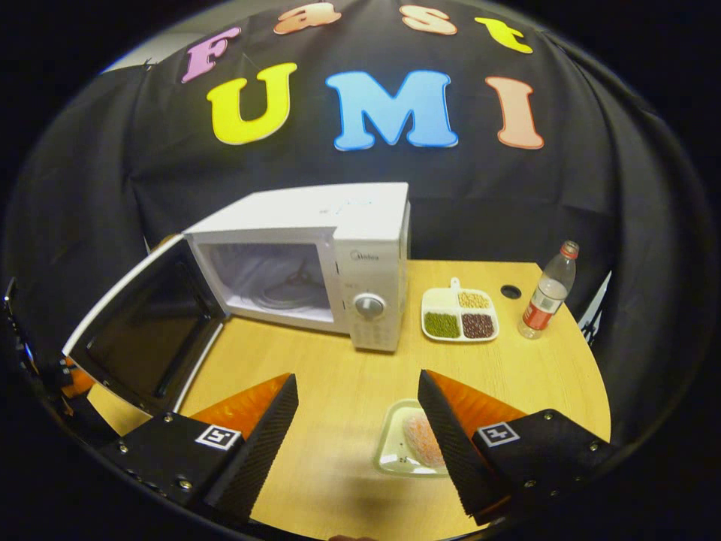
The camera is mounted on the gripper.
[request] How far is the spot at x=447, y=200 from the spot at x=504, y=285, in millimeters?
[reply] 288 mm
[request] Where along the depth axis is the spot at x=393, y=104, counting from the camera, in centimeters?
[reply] 46.0 cm
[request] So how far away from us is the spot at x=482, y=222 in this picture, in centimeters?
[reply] 59.7 cm
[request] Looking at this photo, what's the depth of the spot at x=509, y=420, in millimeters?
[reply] 71 mm
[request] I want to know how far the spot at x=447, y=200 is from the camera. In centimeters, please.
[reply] 58.5 cm
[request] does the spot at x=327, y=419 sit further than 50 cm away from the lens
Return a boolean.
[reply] False
